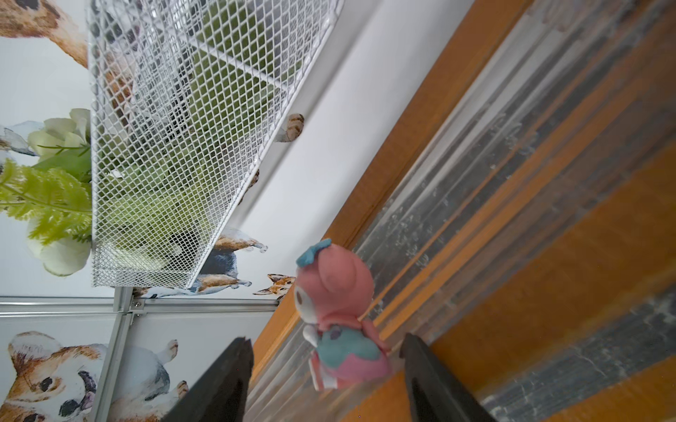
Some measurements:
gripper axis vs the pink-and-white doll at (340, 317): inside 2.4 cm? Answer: Yes
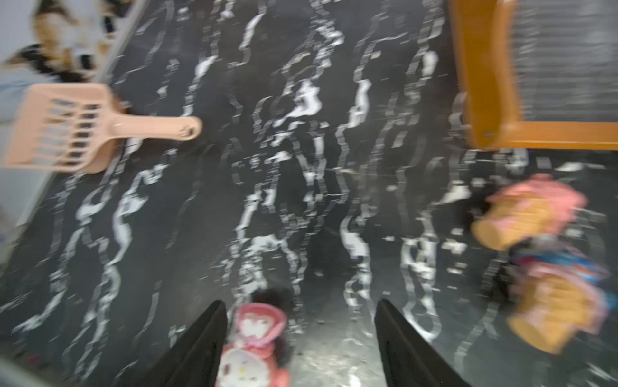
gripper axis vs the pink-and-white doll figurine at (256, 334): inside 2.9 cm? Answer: No
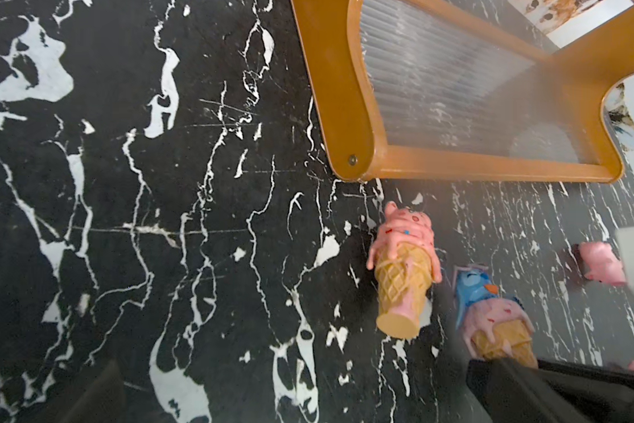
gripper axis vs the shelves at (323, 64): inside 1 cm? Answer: No
